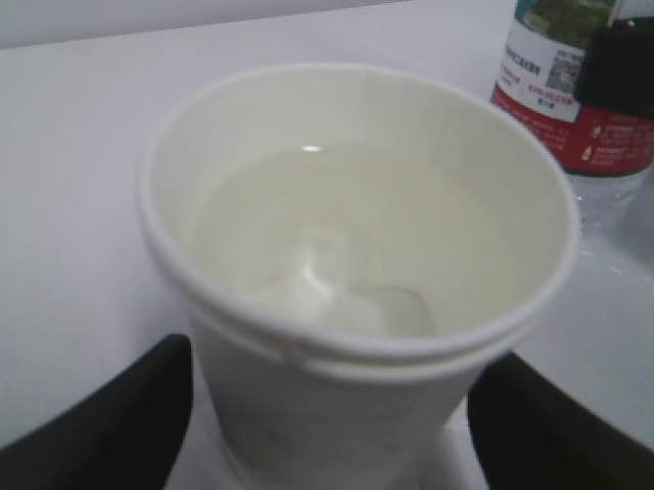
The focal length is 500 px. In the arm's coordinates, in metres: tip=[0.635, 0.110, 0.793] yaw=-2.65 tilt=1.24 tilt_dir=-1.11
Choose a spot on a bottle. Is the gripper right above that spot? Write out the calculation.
Bottle: at (618, 140)
Going straight down, the gripper lands at: (326, 414)
Error right in the image ≈ 0.103 m
Error up in the image ≈ 0.093 m
Image right, in the arm's axes = (cos(yaw), sin(yaw)) = (cos(-2.65), sin(-2.65)) = (-0.882, -0.472)
Image up, in the arm's axes = (-sin(yaw), cos(yaw)) = (0.472, -0.882)
Move = error right × image right + error up × image up = 0.103 × (-0.882, -0.472) + 0.093 × (0.472, -0.882) = (-0.047, -0.131) m
Target = tip + move = (0.635, 0.110) + (-0.047, -0.131) = (0.588, -0.021) m
Length of the move = √((-0.047)² + (-0.131)²) = 0.139 m
Lined up (within 0.02 m)? 0.139 ≥ 0.02, so no
